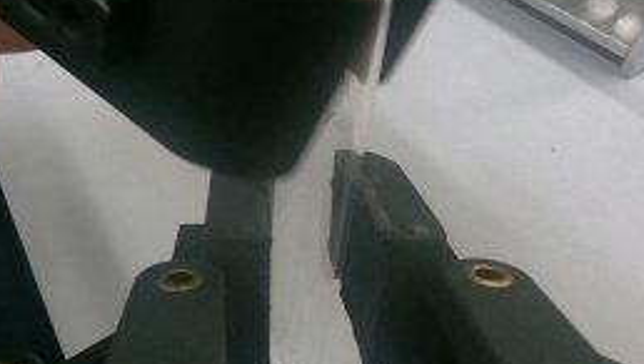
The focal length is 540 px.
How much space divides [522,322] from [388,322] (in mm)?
21

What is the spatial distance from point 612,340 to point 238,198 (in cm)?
15.8

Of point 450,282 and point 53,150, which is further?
point 53,150

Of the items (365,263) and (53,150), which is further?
(53,150)

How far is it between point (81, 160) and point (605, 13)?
0.257 meters

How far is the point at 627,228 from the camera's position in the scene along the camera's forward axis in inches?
8.63

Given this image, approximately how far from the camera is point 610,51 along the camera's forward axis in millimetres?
284

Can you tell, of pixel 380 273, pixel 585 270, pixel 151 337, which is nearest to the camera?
pixel 151 337

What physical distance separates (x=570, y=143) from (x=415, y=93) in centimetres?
7.1

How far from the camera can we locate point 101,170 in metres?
0.230

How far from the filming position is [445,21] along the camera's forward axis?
30.9 cm

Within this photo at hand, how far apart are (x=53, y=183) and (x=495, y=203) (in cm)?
18.5

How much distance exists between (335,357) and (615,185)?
138mm

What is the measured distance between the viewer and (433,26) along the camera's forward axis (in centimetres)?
30.6

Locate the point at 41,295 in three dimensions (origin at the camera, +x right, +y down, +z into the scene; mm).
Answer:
(-106, 43, 193)

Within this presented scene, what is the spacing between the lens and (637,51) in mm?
270

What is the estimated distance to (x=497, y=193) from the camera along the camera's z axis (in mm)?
229

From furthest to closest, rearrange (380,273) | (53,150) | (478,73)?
(478,73) → (53,150) → (380,273)

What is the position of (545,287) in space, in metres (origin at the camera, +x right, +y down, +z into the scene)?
(0.078, 0.038, 0.200)

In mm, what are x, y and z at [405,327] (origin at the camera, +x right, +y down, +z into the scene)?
(12, 22, 82)

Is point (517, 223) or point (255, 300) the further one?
point (517, 223)

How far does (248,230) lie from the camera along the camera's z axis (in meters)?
0.078

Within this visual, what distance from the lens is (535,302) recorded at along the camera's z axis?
0.071 metres
